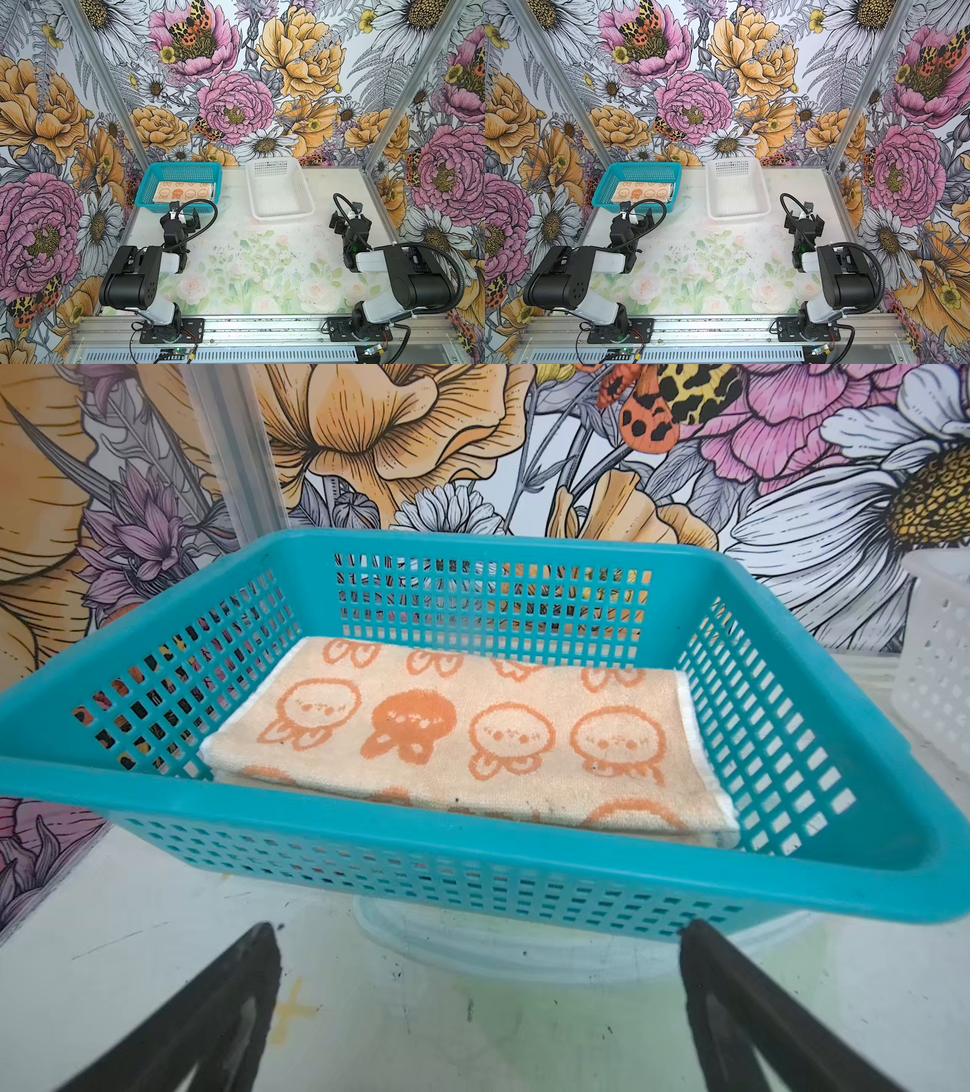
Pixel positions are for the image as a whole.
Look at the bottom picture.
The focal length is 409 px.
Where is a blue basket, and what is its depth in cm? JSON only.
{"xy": [481, 863], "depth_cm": 11.6}
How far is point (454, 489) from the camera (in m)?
0.401
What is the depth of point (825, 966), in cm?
19.1
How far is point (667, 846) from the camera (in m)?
0.114
